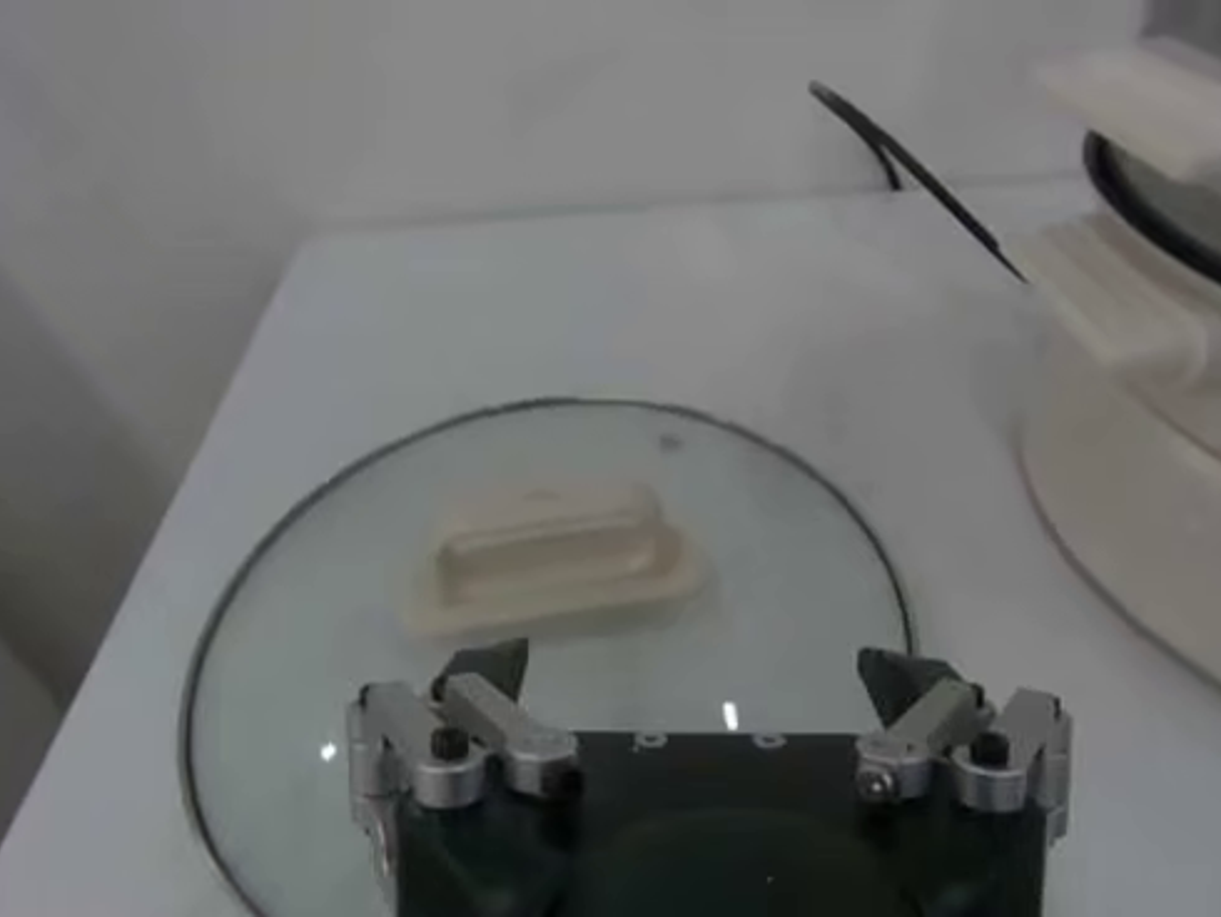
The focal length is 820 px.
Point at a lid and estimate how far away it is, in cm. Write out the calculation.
Pixel: (728, 656)
Opposite edges: (181, 756), (845, 504)
Apparent size = √((845 − 181)² + (756 − 504)²) = 710 px
Physical size ≈ 28.0 cm
Depth = focal length × physical size ÷ apparent size = 820 × 28.0 ÷ 710 = 32.3 cm
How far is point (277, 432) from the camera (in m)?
0.429
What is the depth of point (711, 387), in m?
0.441
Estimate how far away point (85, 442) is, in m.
0.683
